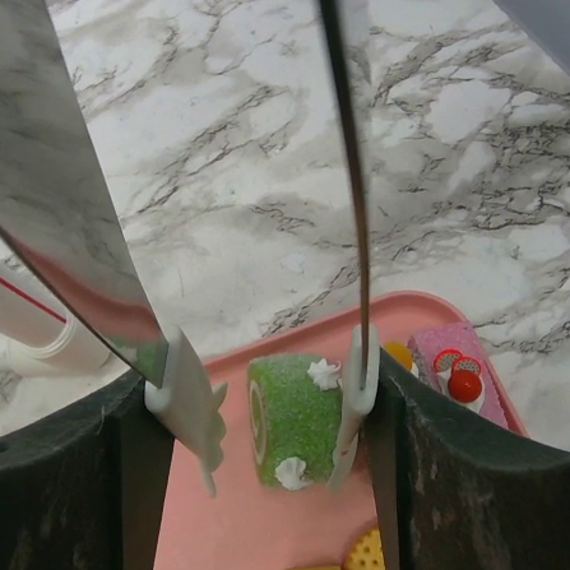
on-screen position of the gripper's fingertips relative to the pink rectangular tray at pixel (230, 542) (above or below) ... Above
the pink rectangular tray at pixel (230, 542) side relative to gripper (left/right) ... Left
